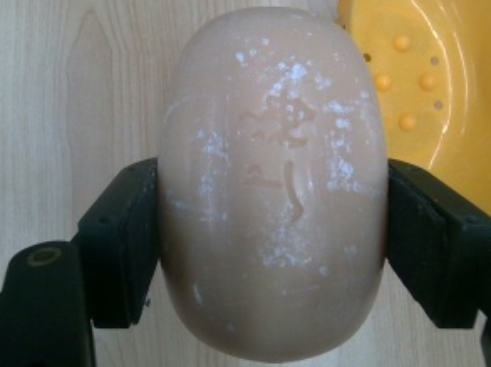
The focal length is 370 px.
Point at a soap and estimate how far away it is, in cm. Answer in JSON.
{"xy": [272, 160], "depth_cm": 7.4}
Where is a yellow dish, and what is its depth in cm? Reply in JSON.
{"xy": [444, 22], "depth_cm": 15.7}
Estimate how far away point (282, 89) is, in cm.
7.7
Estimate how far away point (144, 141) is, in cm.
17.6
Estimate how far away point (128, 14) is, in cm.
18.2
